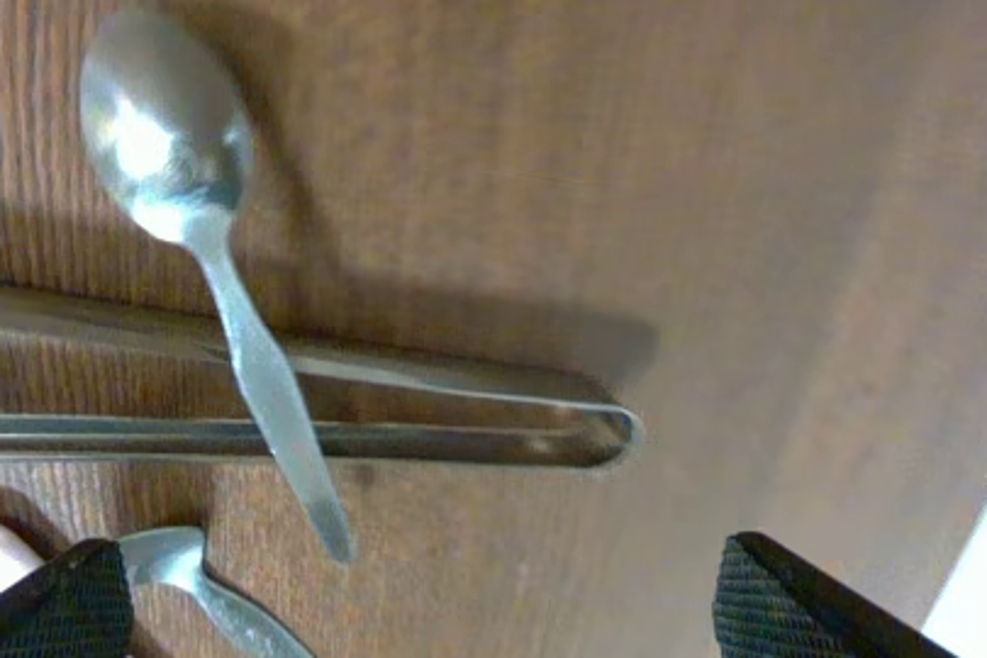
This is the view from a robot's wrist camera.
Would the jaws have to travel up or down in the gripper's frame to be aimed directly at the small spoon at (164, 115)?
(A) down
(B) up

(B) up

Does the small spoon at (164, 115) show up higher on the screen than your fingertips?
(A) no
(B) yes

(B) yes

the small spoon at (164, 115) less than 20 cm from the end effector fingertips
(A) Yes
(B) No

(A) Yes

